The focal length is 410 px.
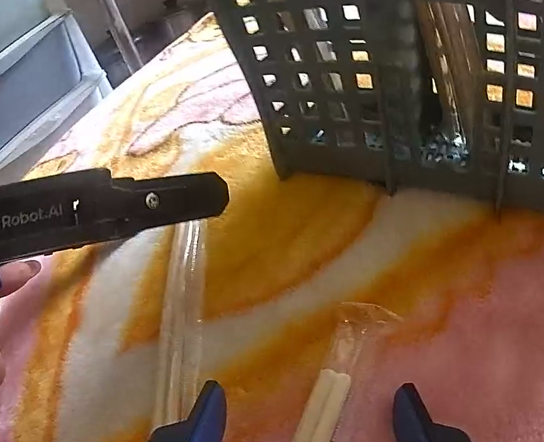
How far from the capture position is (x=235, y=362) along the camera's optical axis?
13.9 centimetres

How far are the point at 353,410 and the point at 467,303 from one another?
2.18 inches

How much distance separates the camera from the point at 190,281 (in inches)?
6.89

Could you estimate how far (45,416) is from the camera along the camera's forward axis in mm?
147

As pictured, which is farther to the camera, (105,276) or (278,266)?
(105,276)

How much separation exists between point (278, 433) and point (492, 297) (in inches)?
3.45

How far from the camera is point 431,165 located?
0.162 m

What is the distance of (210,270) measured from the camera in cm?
17.6

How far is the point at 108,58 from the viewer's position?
2.953ft

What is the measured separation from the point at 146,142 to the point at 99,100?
55.6 cm

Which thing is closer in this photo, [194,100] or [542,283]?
[542,283]

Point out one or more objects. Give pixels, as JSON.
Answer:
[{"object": "dark grey slotted utensil basket", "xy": [452, 79]}]

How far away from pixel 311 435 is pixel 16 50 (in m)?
0.759

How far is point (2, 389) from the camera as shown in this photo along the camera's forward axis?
0.168m

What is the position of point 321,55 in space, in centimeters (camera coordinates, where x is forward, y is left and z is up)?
(15.2, -1.8, 6.7)

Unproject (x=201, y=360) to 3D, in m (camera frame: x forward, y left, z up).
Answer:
(0.144, 0.027, -0.052)

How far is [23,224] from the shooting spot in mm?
97

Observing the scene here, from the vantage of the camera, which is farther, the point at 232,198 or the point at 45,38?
the point at 45,38
